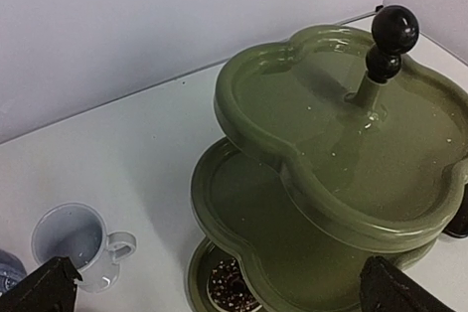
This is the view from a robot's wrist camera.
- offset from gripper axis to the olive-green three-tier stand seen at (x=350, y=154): right: 8 cm and down: 2 cm
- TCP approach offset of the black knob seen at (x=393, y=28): 11 cm
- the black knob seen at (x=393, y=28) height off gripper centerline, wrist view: up: 5 cm
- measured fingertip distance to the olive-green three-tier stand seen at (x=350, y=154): 13 cm
